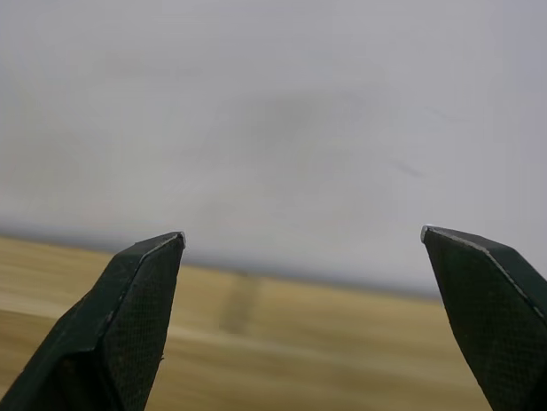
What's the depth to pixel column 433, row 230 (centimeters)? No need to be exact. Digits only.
10

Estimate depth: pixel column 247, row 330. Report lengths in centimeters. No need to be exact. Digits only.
21

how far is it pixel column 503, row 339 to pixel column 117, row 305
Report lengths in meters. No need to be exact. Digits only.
0.07

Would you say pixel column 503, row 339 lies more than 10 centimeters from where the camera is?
no

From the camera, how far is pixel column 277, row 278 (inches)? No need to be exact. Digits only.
9

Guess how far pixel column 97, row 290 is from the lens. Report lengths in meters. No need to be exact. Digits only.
0.07

